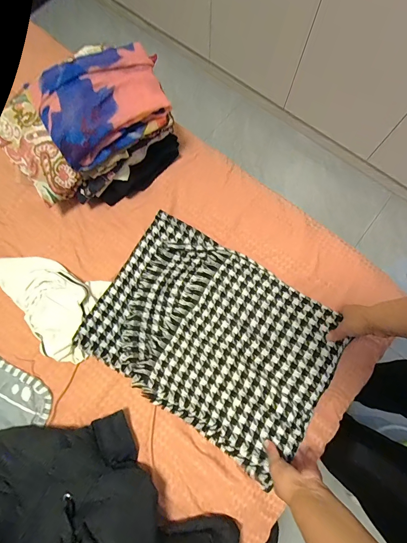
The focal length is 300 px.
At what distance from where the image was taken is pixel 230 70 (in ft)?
4.703

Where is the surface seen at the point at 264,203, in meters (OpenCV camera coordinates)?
(0.150, -0.167, 0.737)

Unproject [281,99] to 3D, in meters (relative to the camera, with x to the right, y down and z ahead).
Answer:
(0.358, -0.791, 1.384)

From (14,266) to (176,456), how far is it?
0.529 m

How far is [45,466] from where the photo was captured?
519 mm

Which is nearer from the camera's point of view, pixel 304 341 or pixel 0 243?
pixel 304 341

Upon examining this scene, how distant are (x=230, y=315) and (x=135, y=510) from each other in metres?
0.370

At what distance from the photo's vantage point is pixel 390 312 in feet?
1.382

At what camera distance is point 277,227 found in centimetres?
71.0

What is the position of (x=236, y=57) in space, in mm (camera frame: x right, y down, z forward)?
(150, -956, 1347)

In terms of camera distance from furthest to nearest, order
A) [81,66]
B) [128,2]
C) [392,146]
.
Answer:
[128,2] > [392,146] > [81,66]

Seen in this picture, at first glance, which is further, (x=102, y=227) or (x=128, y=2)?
(x=128, y=2)

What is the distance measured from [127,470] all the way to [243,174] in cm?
67.8

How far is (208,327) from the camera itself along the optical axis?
0.619 metres

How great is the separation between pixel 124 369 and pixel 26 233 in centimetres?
40.7

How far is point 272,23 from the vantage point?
109.3 centimetres

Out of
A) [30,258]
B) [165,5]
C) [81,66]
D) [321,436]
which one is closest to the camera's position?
[81,66]

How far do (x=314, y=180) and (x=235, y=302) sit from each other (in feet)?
3.416

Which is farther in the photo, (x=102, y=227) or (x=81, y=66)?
(x=102, y=227)

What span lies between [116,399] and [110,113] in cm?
55.4

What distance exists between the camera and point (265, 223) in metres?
0.719

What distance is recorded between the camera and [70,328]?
24.18 inches

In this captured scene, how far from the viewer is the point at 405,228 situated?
4.424 feet
